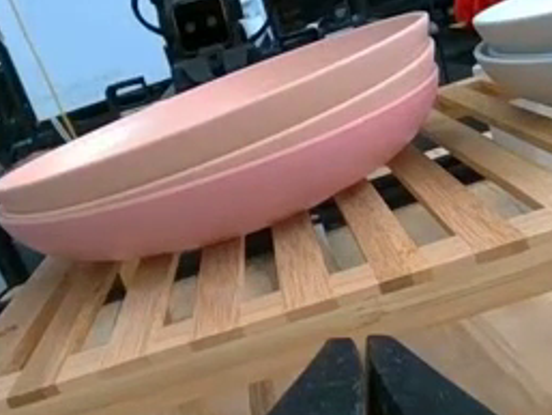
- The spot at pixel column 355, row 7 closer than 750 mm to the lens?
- No.
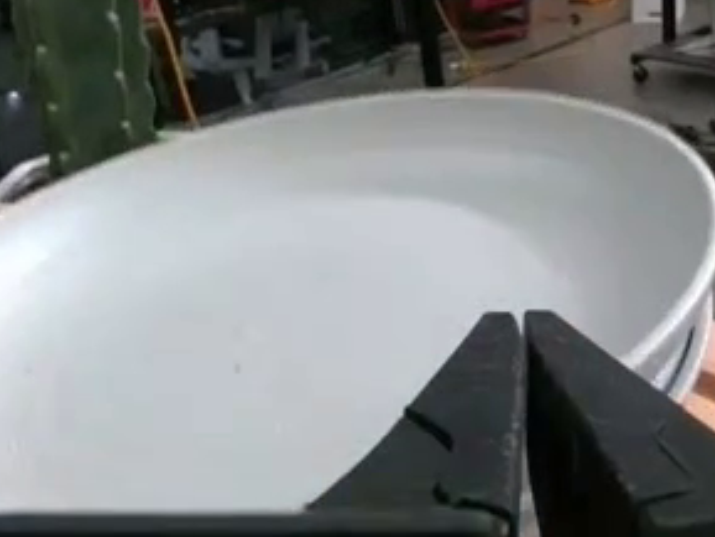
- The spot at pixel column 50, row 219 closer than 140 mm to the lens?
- No.
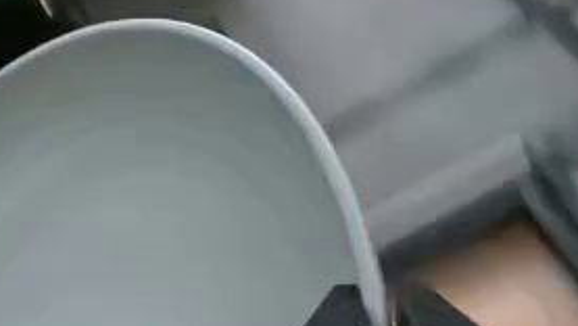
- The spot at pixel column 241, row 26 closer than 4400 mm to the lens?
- Yes.
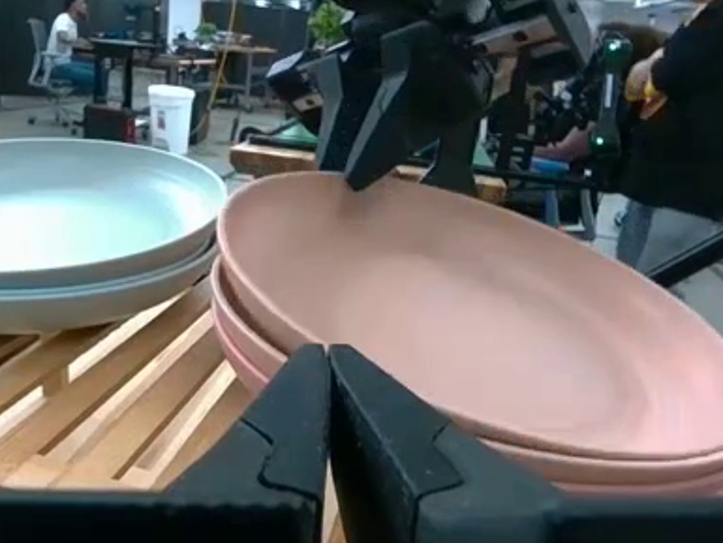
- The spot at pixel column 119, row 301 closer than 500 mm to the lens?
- Yes.
